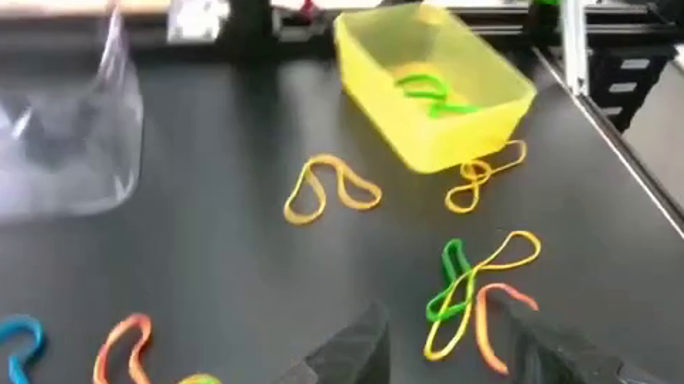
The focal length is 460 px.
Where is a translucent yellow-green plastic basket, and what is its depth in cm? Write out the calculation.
Position in the image: (401, 40)
Opposite edges: (344, 13), (498, 149)
Size in the image = √((498 - 344)² + (149 - 13)²) = 205 px
Actual size ≈ 20.5 cm
Depth = focal length × actual size / size in the image = 460 × 20.5 / 205 = 46.0 cm
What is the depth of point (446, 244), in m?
0.378
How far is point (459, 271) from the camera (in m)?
0.362
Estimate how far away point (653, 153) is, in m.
1.893
